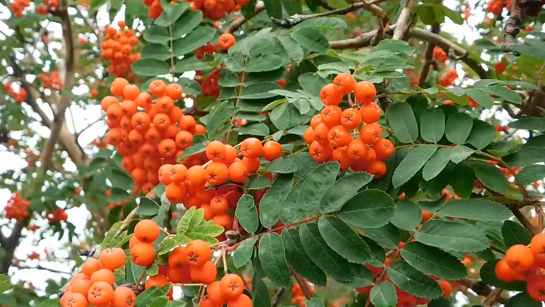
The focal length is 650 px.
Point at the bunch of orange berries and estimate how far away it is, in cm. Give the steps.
Location: (146, 128)
Opposite edges: (136, 85), (155, 184)
Size in pixels = √((155 - 136)² + (184 - 85)²) = 101 px
True size ≈ 6.5 cm
Distance = focal length · true size / size in pixels = 650 · 6.5 / 101 = 41.8 cm
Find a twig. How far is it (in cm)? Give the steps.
Location: (301, 283)
Opposite edges: (288, 263), (311, 297)
Size in pixels = √((311 - 288)² + (297 - 263)²) = 41 px
True size ≈ 2.2 cm
Distance = focal length · true size / size in pixels = 650 · 2.2 / 41 = 34.9 cm
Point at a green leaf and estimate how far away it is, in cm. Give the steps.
Location: (452, 236)
Opposite edges: (416, 233), (488, 241)
Size in pixels = √((488 - 416)² + (241 - 233)²) = 72 px
True size ≈ 3.6 cm
Distance = focal length · true size / size in pixels = 650 · 3.6 / 72 = 32.5 cm
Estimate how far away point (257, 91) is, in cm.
43.3
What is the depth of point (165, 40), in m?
0.46
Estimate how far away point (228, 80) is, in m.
0.44
